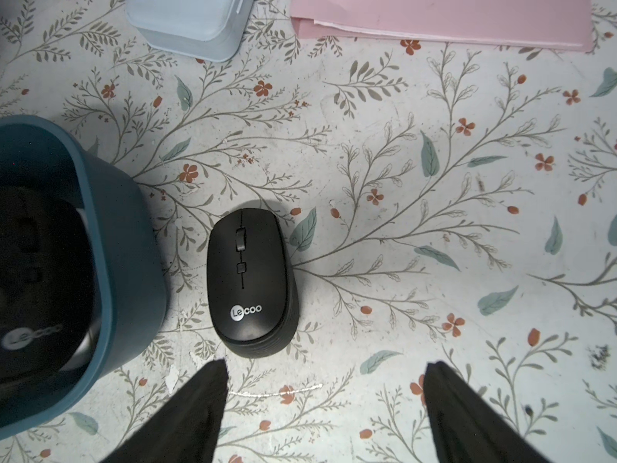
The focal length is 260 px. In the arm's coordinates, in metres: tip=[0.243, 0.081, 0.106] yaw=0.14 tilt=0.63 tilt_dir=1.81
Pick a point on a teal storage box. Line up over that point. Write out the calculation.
Teal storage box: at (24, 151)
Where the gripper would land: (338, 323)
Gap right in the picture ≈ -0.208 m
Gap up in the picture ≈ 0.106 m
Picture right, in the arm's axes = (cos(yaw), sin(yaw)) = (cos(0.14), sin(0.14)) = (0.990, 0.140)
Picture up, in the arm's axes = (-sin(yaw), cos(yaw)) = (-0.140, 0.990)
Move = gap right · picture right + gap up · picture up = -0.208 · (0.990, 0.140) + 0.106 · (-0.140, 0.990) = (-0.221, 0.076) m
Target = tip + move = (0.243, 0.081) + (-0.221, 0.076) = (0.022, 0.157) m
Length of the move = √((-0.221)² + 0.076²) = 0.234 m
Lined up before the move (within 0.02 m)? 0.234 ≥ 0.02, so no
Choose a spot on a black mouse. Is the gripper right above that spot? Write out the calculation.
Black mouse: at (250, 282)
Where the gripper would land: (338, 323)
Gap right in the picture ≈ -0.057 m
Gap up in the picture ≈ 0.028 m
Picture right, in the arm's axes = (cos(yaw), sin(yaw)) = (cos(0.14), sin(0.14)) = (0.990, 0.140)
Picture up, in the arm's axes = (-sin(yaw), cos(yaw)) = (-0.140, 0.990)
Move = gap right · picture right + gap up · picture up = -0.057 · (0.990, 0.140) + 0.028 · (-0.140, 0.990) = (-0.060, 0.020) m
Target = tip + move = (0.243, 0.081) + (-0.060, 0.020) = (0.183, 0.101) m
Length of the move = √((-0.060)² + 0.020²) = 0.063 m
Lined up (within 0.02 m)? 0.063 ≥ 0.02, so no
